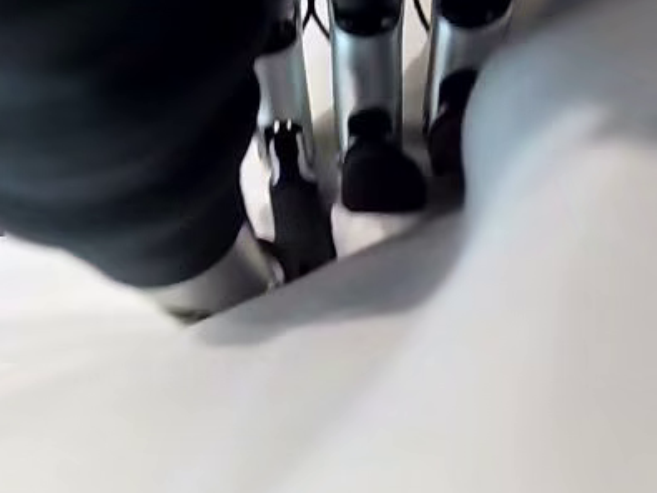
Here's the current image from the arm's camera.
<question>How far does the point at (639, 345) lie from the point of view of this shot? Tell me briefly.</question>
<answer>The range from the camera to the point at (639, 345) is 7.2 cm.</answer>
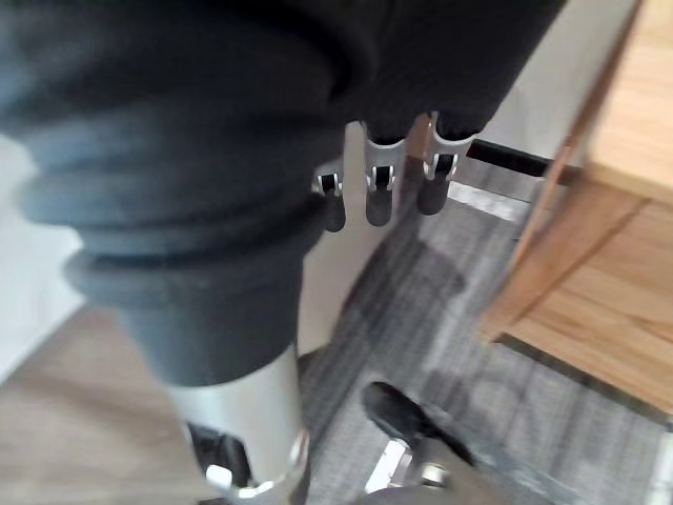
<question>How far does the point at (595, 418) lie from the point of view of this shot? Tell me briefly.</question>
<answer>The range from the camera to the point at (595, 418) is 51.5 cm.</answer>
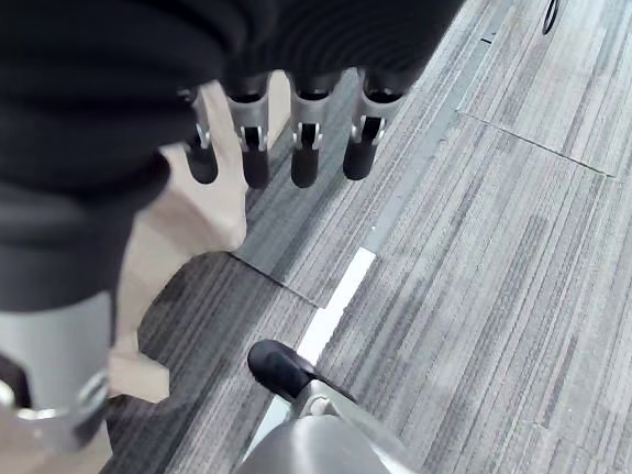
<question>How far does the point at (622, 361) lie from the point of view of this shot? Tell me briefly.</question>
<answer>The range from the camera to the point at (622, 361) is 58.7 cm.</answer>
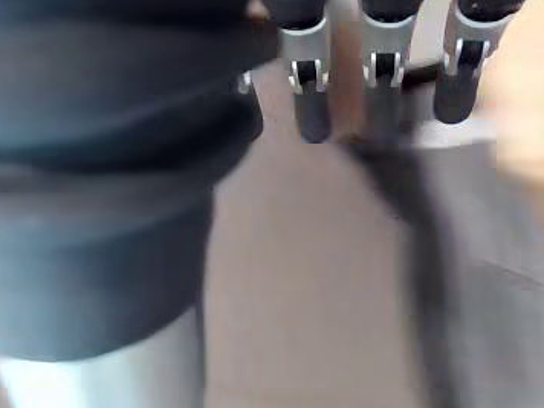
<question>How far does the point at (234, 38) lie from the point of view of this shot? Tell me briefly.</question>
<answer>The range from the camera to the point at (234, 38) is 6.5 cm.</answer>
